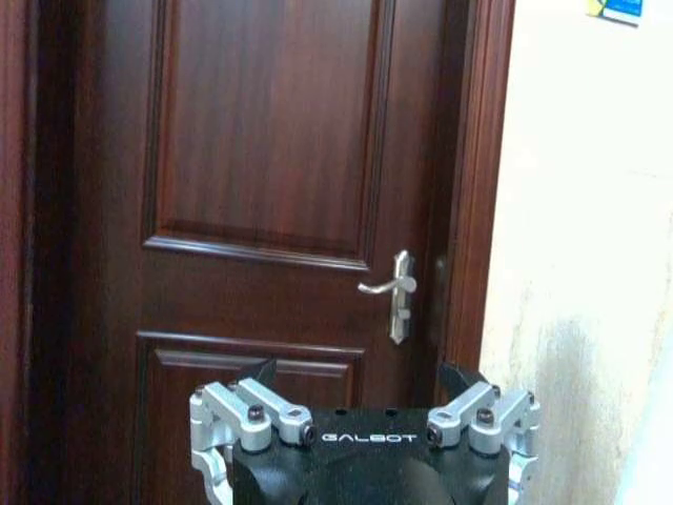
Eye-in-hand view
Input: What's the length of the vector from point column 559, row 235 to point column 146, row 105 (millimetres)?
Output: 875 millimetres
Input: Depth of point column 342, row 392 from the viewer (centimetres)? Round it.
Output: 78 centimetres
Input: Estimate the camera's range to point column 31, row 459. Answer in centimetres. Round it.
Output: 62 centimetres
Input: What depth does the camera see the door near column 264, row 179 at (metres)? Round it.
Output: 0.73 metres
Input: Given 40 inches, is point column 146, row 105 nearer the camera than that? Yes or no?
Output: Yes
